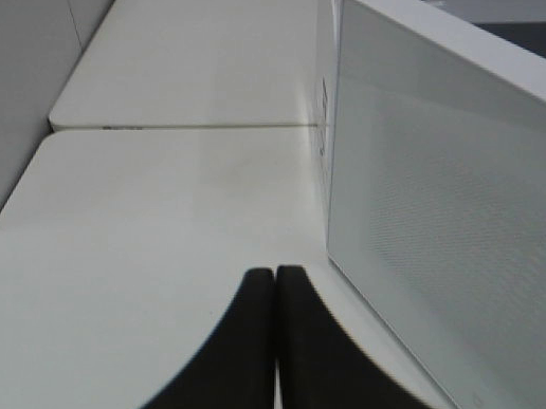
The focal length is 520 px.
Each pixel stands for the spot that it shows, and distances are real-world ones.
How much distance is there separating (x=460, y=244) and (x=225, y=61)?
54.2 centimetres

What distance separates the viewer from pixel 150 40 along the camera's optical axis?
0.82 metres

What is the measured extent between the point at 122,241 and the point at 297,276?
0.43 metres

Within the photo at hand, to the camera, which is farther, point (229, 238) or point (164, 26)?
point (164, 26)

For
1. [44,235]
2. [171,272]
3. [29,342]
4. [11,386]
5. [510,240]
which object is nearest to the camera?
[510,240]

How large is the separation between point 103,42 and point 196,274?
1.636 feet

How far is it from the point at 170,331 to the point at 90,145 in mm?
290

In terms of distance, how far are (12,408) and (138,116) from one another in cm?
37.6

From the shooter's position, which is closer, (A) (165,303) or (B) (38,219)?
(A) (165,303)

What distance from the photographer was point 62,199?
558mm

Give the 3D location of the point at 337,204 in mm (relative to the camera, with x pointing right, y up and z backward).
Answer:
(52, 0, -426)

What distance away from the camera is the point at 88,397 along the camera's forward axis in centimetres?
39.8

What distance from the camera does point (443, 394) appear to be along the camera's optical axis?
1.285ft

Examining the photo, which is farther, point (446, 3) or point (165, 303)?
point (165, 303)

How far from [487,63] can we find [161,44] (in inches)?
25.69

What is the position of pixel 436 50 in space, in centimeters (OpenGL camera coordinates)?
(8.3, 7.8, -26.3)

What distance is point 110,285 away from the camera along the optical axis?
473 mm

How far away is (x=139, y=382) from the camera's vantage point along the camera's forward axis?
0.41 m

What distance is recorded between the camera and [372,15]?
29.6 cm

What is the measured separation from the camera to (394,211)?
1.173 ft

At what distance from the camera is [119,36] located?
83.0 centimetres

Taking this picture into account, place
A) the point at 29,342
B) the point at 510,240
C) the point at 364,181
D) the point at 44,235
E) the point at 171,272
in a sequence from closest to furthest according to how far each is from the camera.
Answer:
the point at 510,240, the point at 364,181, the point at 29,342, the point at 171,272, the point at 44,235

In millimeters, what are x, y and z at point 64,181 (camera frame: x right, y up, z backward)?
(-230, 26, -580)
